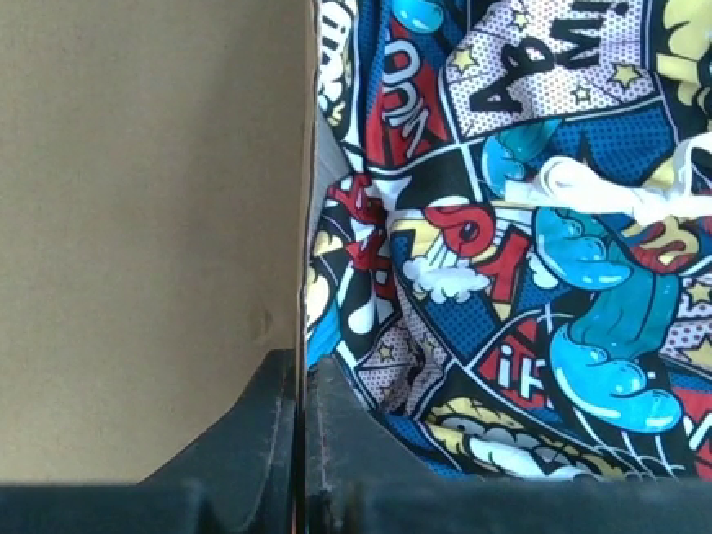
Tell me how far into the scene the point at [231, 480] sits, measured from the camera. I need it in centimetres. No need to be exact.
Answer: Around 8 centimetres.
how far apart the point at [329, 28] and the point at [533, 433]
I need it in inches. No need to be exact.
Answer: Around 11 inches.
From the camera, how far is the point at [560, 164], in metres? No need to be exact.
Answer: Around 0.39 metres.
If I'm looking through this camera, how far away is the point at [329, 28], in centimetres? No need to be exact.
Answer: Around 42 centimetres.
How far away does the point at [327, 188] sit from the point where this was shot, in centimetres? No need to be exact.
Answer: Around 49 centimetres.
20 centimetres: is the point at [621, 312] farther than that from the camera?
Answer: Yes.
